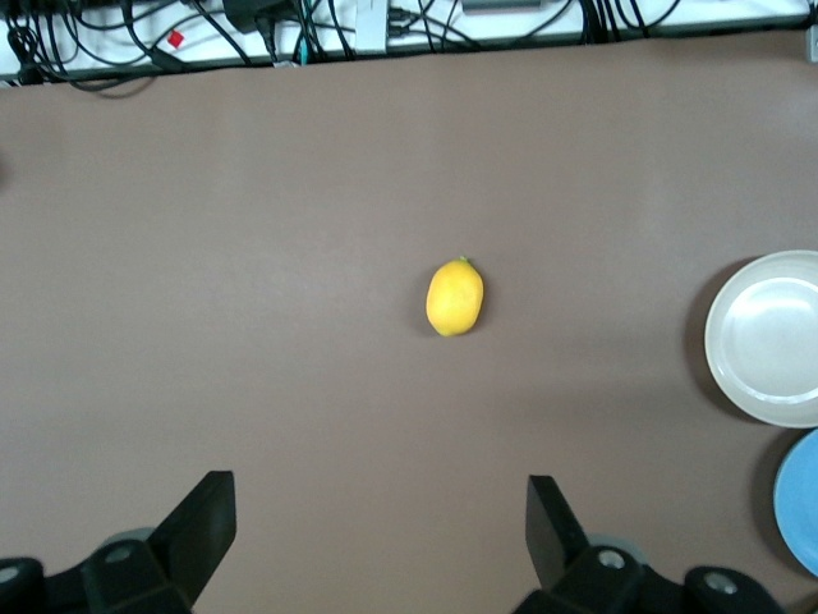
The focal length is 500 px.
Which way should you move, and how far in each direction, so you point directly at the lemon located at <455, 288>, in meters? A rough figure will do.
Right 0.06 meters, up 0.05 meters.

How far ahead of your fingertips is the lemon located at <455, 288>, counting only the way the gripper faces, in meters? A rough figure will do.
0.39 meters.

